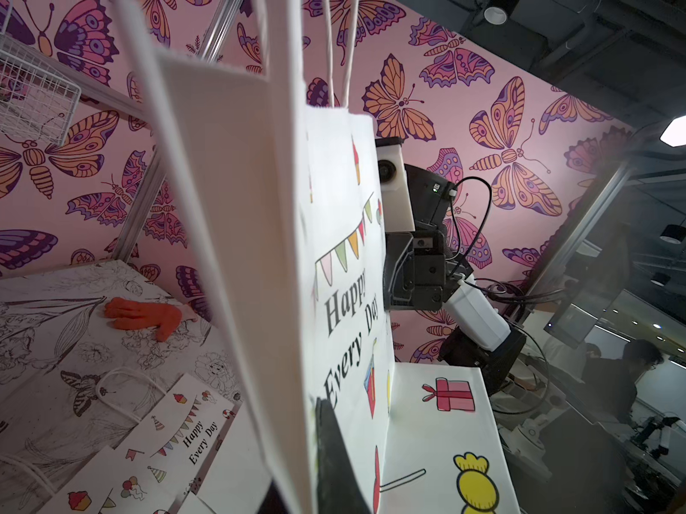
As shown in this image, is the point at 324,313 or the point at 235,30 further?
the point at 235,30

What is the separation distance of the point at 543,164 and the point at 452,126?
0.229 meters

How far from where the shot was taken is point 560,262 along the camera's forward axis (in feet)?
2.389

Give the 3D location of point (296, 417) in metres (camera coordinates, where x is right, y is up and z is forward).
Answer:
(-0.012, -0.038, 0.073)

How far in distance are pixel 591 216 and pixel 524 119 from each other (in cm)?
25.7

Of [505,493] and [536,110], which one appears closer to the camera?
[505,493]

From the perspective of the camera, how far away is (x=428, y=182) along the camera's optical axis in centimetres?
32.3

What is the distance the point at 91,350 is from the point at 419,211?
622 millimetres

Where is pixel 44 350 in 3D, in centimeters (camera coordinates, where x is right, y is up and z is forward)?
(-51.3, -15.0, 45.0)

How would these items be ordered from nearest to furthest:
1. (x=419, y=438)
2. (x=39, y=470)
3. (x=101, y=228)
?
(x=419, y=438) < (x=39, y=470) < (x=101, y=228)

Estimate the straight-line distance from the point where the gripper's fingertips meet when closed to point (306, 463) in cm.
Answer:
3.0

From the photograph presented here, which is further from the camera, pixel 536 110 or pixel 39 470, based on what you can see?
pixel 536 110

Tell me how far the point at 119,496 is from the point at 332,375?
45.4 cm

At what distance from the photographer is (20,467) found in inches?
12.66

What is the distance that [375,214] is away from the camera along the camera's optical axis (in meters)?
0.211

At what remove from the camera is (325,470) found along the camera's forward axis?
6.5 cm

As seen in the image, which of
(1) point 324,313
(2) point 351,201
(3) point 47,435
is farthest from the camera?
(3) point 47,435

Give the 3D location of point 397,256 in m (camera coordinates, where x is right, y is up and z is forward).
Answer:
(0.043, 0.001, 0.247)

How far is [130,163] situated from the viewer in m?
0.694

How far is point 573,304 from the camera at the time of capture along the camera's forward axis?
594 mm

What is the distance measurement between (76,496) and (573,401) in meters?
0.844

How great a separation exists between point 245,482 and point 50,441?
284mm

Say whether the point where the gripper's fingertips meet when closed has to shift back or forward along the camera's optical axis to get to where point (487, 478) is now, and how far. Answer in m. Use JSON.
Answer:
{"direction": "forward", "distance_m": 0.079}

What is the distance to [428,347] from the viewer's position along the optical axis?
2.659ft

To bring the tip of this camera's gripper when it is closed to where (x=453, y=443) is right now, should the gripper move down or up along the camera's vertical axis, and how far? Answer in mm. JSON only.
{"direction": "down", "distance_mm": 63}

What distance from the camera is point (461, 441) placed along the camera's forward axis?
196 mm

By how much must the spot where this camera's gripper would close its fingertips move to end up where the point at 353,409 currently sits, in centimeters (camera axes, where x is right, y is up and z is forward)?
(1.4, -1.7, 4.0)
